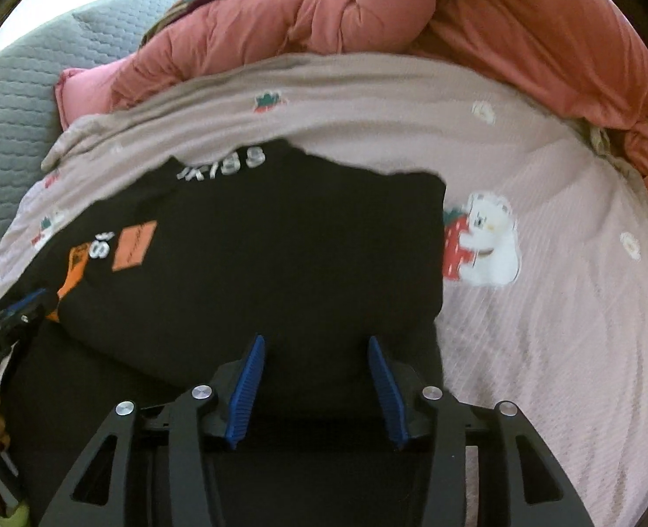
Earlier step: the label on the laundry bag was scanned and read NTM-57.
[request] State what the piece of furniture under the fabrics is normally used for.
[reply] sleeping or resting
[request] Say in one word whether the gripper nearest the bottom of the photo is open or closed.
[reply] open
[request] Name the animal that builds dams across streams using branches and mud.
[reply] beaver
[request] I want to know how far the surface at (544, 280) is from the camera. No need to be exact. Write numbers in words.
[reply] five inches
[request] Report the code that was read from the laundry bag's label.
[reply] NTM-57
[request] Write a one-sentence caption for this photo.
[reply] A gripper with blue pads hovers over a black garment lying on a pale pink sheet.
